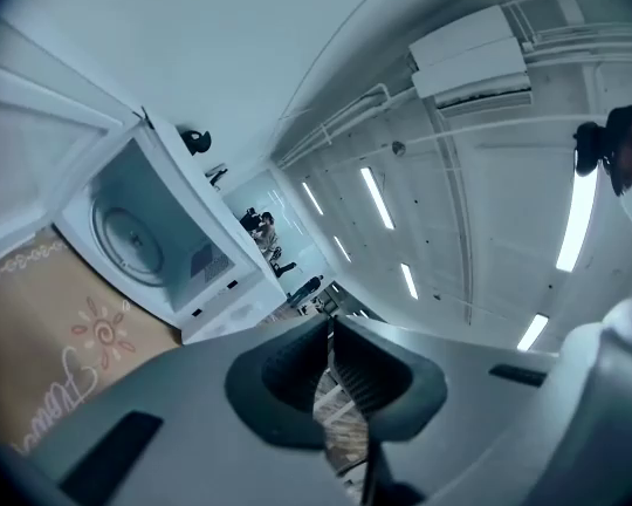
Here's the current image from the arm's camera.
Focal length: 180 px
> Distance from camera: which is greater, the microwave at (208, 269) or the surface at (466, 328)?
The surface at (466, 328)
